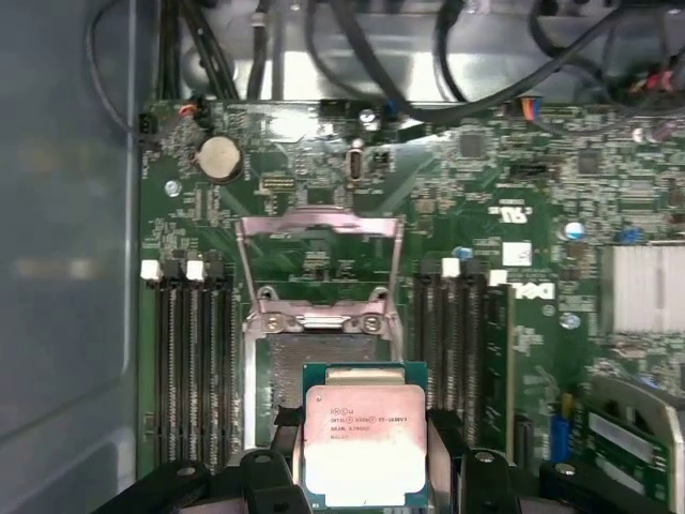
Tell me: the cpu located at column 366, row 443 or the motherboard located at column 557, row 214, which is nearer the camera?
Answer: the cpu
How far into the scene is the socket located at column 318, row 347, counting from the camera?
Answer: 203 mm
Say how far the spot at column 605, row 62 is from the socket located at column 318, row 347.
Answer: 195 mm
Report the depth value at the hinged metal plate located at column 318, row 218.
Answer: 202 mm
Please tell me the depth of the spot at column 93, row 498 as seen from the camera.
Answer: 179 mm
distance from camera to the spot at column 329, row 354?
Answer: 204 mm
